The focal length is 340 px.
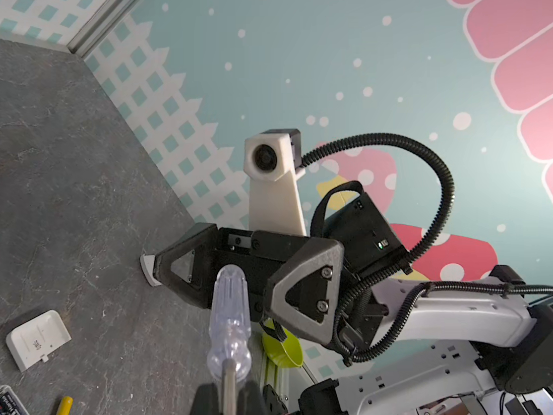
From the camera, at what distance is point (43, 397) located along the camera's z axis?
0.914ft

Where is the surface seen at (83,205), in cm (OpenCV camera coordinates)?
(-27.7, -0.2, 44.8)

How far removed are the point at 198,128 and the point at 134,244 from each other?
32.4 centimetres

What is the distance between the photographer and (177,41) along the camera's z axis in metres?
0.697

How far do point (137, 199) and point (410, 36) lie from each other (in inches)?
22.82

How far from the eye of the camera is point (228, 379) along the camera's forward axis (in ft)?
0.284

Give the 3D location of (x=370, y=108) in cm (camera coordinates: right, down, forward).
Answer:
(18.1, -18.5, 71.8)

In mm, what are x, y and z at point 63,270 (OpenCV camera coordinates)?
(-252, 69, 364)

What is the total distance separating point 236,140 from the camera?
0.746 meters

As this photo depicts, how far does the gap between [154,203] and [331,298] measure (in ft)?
1.584

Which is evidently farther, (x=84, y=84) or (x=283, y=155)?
(x=84, y=84)

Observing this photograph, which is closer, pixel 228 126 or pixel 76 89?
pixel 76 89

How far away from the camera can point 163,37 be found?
0.696 m

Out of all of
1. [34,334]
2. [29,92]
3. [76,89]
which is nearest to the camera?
[34,334]

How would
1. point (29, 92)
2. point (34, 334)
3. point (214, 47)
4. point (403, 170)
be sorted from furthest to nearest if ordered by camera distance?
1. point (403, 170)
2. point (214, 47)
3. point (29, 92)
4. point (34, 334)

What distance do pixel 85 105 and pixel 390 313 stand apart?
1.934 ft

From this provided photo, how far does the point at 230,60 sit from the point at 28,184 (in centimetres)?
46.5

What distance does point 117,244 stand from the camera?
0.473m

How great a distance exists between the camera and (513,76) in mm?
693

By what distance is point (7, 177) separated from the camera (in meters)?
0.356

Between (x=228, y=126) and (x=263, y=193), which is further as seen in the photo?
(x=228, y=126)

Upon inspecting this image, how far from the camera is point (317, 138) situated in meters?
0.737
